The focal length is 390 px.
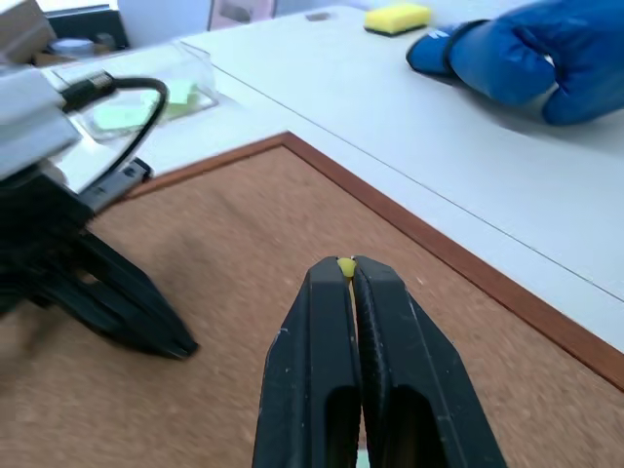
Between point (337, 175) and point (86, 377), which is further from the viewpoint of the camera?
point (337, 175)

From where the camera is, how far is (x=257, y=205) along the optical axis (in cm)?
27.6

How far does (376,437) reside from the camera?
64 millimetres

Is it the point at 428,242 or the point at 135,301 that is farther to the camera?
the point at 428,242

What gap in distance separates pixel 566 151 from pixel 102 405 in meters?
0.382

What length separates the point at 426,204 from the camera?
0.934 feet

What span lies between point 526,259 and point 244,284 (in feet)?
0.571

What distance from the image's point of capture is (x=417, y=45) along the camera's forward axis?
481 millimetres

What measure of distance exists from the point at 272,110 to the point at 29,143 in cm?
30.8

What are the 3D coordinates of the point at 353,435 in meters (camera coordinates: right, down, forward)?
(0.008, 0.033, 0.062)

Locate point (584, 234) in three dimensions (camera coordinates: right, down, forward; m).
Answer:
(0.184, 0.001, 0.254)

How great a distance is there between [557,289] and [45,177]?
0.862ft

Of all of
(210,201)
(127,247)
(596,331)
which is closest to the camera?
(596,331)

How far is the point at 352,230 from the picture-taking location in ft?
0.823

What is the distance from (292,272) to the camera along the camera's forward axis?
0.226 meters

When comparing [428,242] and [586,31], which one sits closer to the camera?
[428,242]

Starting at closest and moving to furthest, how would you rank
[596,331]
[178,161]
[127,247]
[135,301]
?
[135,301] < [596,331] < [127,247] < [178,161]

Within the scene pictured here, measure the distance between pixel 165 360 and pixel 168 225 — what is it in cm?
10.6

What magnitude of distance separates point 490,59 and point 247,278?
0.984ft

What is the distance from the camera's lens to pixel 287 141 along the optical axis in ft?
1.120

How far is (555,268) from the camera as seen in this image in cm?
23.3

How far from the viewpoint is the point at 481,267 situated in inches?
8.61

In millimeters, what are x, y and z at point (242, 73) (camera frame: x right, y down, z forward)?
(-85, -212, 510)
